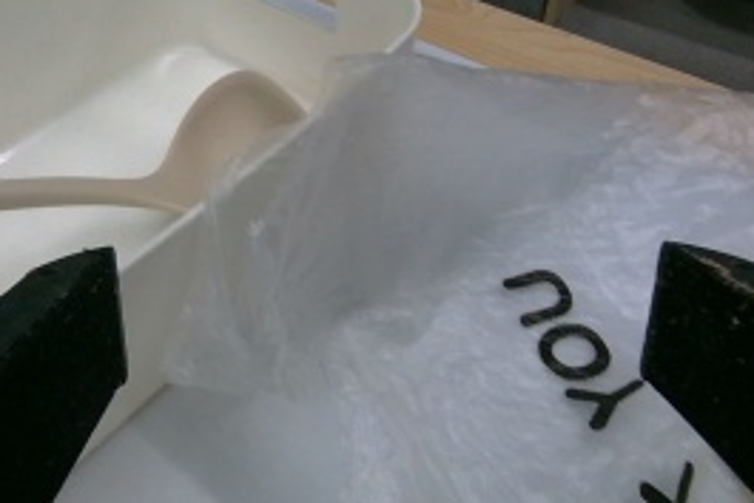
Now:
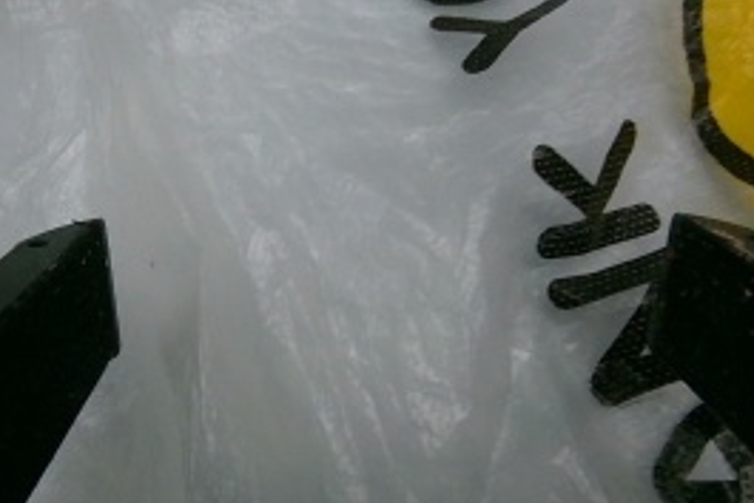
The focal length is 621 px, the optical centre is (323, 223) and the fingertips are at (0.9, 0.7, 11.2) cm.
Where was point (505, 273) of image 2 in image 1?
out of view
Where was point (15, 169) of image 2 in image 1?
[350, 481]
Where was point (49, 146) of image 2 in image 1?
[367, 467]
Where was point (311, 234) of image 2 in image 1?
out of view
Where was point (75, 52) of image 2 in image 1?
[369, 408]
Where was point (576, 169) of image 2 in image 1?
[663, 493]
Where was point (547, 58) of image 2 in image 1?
[638, 420]
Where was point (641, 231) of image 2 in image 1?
out of view
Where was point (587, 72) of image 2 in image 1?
[662, 430]
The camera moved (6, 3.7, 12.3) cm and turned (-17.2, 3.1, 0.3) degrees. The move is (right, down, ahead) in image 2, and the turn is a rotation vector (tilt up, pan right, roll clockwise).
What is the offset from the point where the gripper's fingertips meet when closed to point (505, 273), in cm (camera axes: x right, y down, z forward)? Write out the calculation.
Match in image 1: out of view, so can't triangulate
Depth ≈ 11.6 cm
Right of the camera = (x - centre x) · depth / focal length = (505 - 323) · 11.6 / 621 = 3.4 cm
Down from the camera = (y - centre y) · depth / focal length = (273 - 223) · 11.6 / 621 = 0.9 cm
From the fingertips = (right, down, depth) - fingertips = (3.4, 0.9, 11.6) - (0.9, 0.7, 11.2) = (2.5, 0.2, 0.4) cm
Between the fingers? maybe
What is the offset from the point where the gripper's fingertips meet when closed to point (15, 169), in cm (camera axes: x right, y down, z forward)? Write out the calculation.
Match in image 1: (350, 481)
Lens distortion: small
Corrected for the turn = (350, 481) rotated by (17.2, -3.1, -0.3) degrees = (316, 281)
Parallax in x = 316 - 15 = 301 px
Pixels from centre = 316 - 323 = -7 px
Depth = (focal length · move right - pixels from centre · move ahead) / parallax = (621 · 6 - (-7) · 12.3) / 301 = (3726 - (-86.1)) / 301 = 3812.1 / 301 = 12.7 cm
Right of the camera = (x - centre x) · depth / focal length = (15 - 323) · 12.7 / 621 = -6.3 cm
Down from the camera = (y - centre y) · depth / focal length = (169 - 223) · 12.7 / 621 = -1.1 cm
From the fingertips = (right, down, depth) - fingertips = (-6.3, -1.1, 12.7) - (0.9, 0.7, 11.2) = (-7.2, -1.8, 1.5) cm
Between the fingers? no
